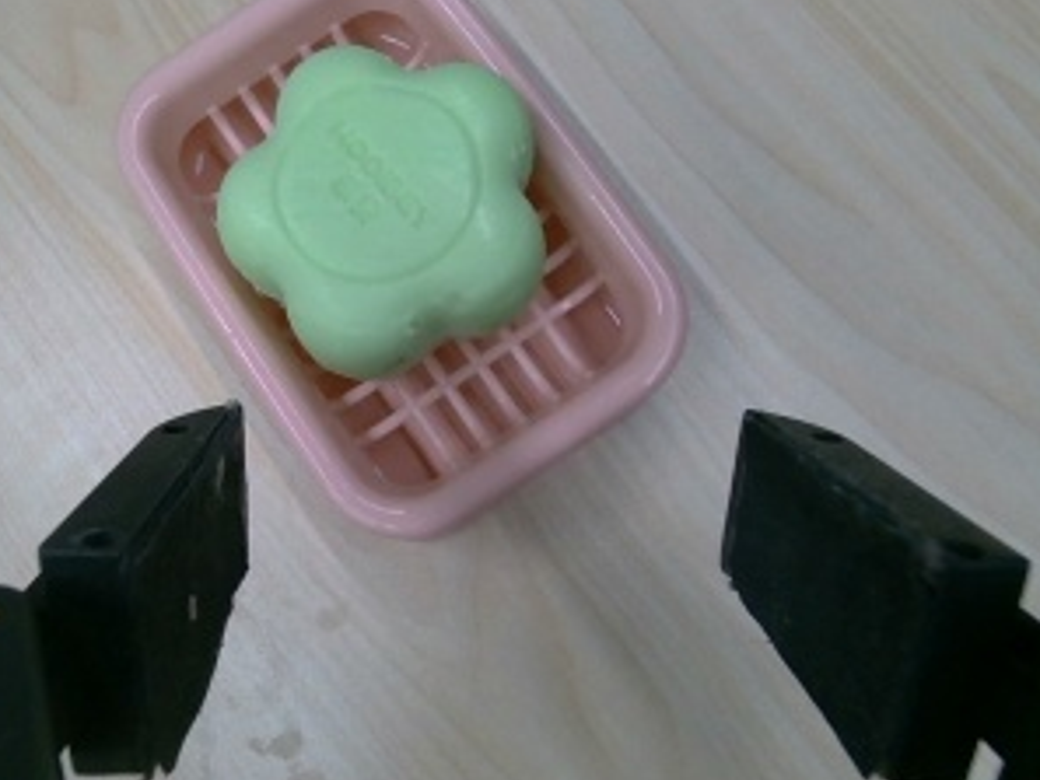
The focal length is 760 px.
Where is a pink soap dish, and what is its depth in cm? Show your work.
Location: (421, 442)
Endpoints: (232, 347), (562, 123)
Size in the image = √((562 − 232)² + (347 − 123)²) = 399 px
Real size ≈ 8.5 cm
Distance from the camera = focal length × real size / size in the image = 760 × 8.5 / 399 = 16.2 cm
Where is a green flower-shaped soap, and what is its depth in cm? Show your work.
Location: (379, 229)
Endpoints: (361, 49), (395, 372)
Size in the image = √((395 − 361)² + (372 − 49)²) = 325 px
Real size ≈ 6.4 cm
Distance from the camera = focal length × real size / size in the image = 760 × 6.4 / 325 = 15.0 cm
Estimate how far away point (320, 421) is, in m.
0.158
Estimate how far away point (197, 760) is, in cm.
18.3
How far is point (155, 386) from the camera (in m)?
0.195
